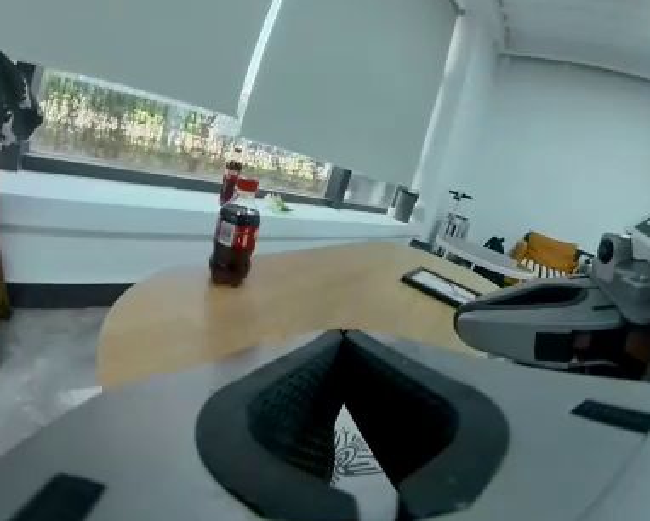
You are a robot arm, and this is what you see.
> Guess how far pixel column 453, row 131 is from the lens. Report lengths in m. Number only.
2.03
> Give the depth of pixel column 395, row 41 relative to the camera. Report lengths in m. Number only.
1.33
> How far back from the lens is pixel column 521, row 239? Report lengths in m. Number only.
2.56
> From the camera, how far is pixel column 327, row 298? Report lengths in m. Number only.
0.45
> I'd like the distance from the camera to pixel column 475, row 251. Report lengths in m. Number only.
1.39
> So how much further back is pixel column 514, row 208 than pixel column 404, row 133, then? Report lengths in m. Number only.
0.71
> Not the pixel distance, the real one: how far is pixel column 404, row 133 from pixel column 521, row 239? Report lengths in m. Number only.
2.00
